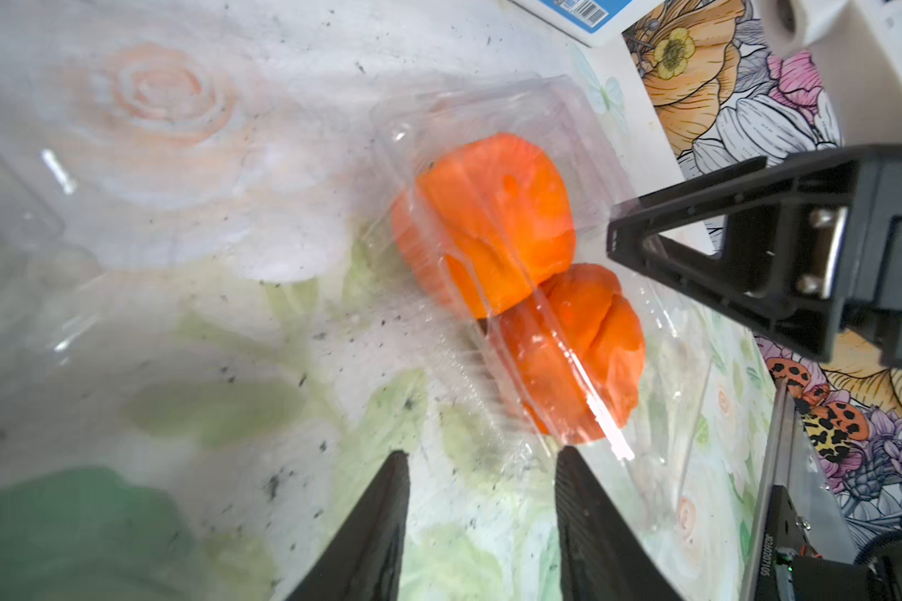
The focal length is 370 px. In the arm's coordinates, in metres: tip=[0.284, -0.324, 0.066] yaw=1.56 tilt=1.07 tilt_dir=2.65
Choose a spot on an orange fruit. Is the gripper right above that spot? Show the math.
Orange fruit: pixel (493, 194)
Where the gripper would land: (383, 461)
Offset right in the picture: about 0.006 m
Offset up in the picture: about 0.084 m
Picture right, in the arm's axes = (cos(yaw), sin(yaw)) = (cos(1.56), sin(1.56)) = (0.011, 1.000)
Picture up, in the arm's axes = (-sin(yaw), cos(yaw)) = (-1.000, 0.011)
Move = offset right * picture right + offset up * picture up = 0.006 * (0.011, 1.000) + 0.084 * (-1.000, 0.011) = (-0.084, 0.007) m
Target = tip + move = (0.284, -0.324) + (-0.084, 0.007) = (0.200, -0.317) m
Distance to move = sqrt((-0.084)^2 + 0.007^2) = 0.084 m
Lined up (within 0.02 m)? 0.084 >= 0.02, so no
